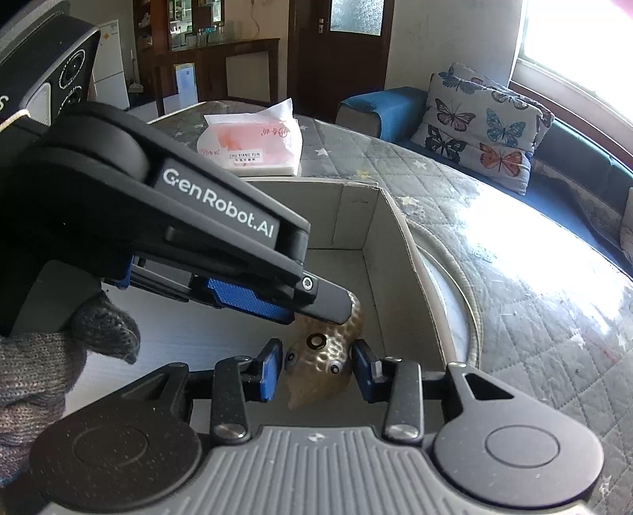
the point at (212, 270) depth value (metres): 0.07
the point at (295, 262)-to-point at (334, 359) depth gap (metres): 0.04
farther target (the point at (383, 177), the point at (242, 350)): point at (383, 177)
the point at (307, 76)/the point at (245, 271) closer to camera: point at (245, 271)
